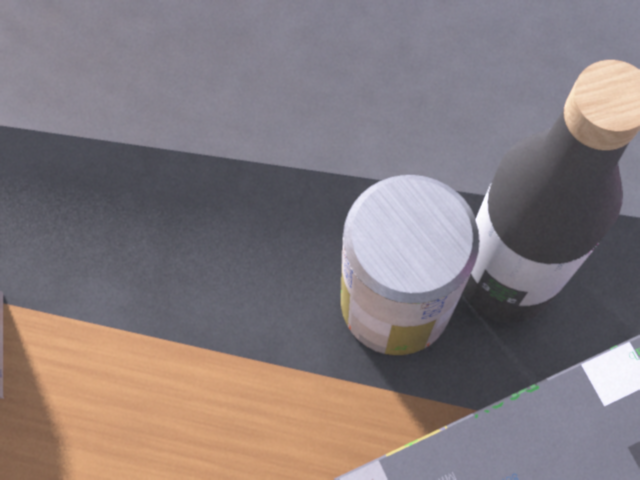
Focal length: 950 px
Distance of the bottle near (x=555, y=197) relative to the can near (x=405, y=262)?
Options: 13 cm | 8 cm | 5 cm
8 cm
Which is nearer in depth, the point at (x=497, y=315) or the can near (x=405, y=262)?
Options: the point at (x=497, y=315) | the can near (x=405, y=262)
the can near (x=405, y=262)
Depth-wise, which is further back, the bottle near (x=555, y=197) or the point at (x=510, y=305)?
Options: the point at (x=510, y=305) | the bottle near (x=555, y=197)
the point at (x=510, y=305)
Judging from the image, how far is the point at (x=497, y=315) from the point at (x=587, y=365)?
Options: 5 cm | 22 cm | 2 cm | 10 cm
22 cm
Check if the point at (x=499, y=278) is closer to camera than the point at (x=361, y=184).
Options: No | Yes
Yes
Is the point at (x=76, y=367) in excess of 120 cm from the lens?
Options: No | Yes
No
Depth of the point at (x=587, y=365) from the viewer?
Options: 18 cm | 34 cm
34 cm
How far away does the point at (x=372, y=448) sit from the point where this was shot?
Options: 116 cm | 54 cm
54 cm
